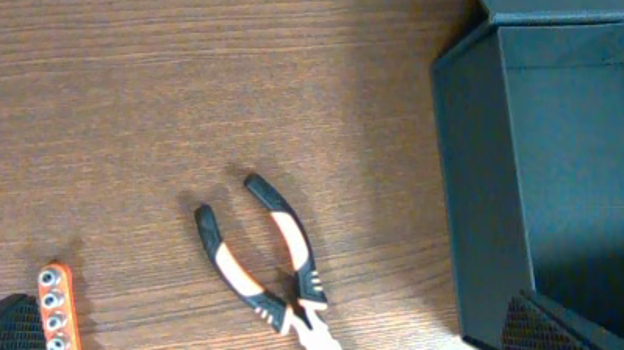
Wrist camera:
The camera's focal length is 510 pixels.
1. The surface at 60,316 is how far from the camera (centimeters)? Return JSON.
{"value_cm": 28.7}
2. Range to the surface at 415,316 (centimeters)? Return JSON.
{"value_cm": 33.4}
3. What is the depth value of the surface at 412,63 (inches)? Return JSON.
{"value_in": 13.8}
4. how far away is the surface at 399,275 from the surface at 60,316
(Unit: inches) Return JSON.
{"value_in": 8.1}
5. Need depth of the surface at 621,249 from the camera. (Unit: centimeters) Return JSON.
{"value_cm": 36.0}
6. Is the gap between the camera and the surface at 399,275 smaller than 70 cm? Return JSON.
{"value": true}
